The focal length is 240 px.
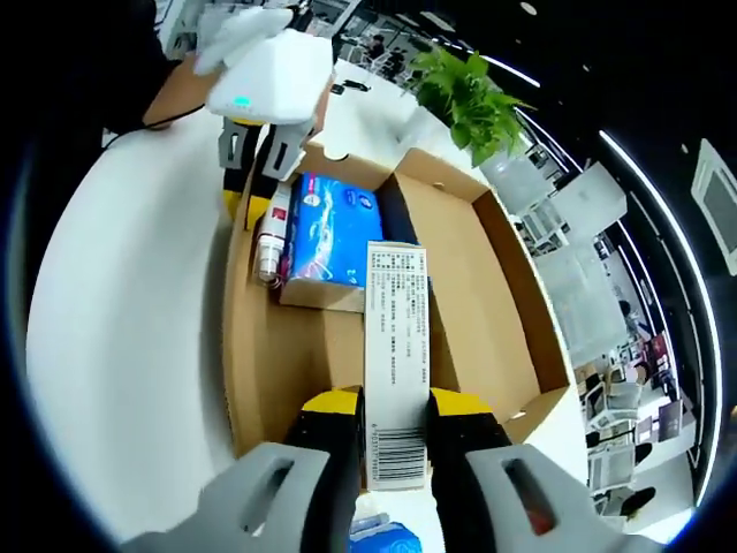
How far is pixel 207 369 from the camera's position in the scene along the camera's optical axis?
147mm

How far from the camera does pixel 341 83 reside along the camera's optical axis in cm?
67.2

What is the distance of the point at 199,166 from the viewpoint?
21.9cm

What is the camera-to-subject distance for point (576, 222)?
3.520 m

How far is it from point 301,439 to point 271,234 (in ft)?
0.620

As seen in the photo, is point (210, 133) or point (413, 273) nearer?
point (413, 273)

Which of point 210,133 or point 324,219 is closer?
point 324,219

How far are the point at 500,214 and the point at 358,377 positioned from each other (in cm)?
28.4

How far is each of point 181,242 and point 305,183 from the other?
0.144 m

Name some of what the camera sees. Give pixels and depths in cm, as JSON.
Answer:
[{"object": "narrow white carton", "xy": [395, 357], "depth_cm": 9.6}]

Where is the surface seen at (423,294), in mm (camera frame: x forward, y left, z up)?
(104, -16, -6)

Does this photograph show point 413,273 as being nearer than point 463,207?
Yes

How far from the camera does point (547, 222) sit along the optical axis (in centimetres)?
249.0

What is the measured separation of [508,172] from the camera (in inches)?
56.63

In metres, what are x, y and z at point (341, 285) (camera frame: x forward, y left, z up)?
(0.200, 0.037, -0.003)

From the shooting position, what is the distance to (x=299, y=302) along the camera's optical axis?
215mm

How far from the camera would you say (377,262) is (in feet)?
0.341

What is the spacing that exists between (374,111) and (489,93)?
1.300 feet
